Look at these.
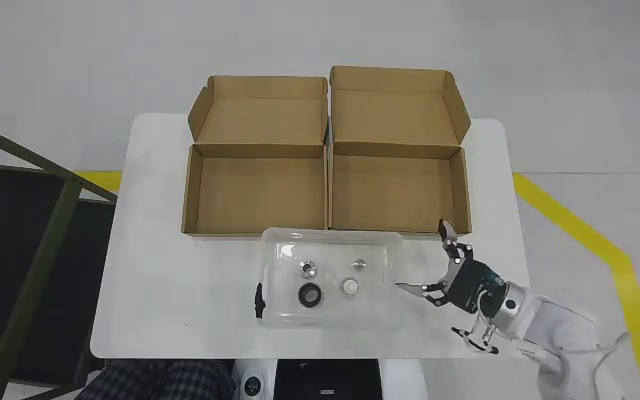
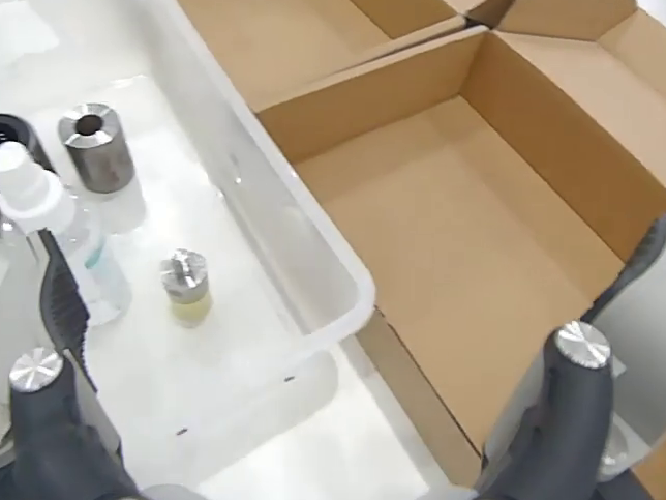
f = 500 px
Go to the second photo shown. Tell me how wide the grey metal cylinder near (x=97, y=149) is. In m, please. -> 0.035 m
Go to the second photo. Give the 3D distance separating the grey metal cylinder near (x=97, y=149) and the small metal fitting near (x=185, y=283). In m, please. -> 0.108 m
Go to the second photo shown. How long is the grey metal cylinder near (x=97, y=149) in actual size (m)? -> 0.061 m
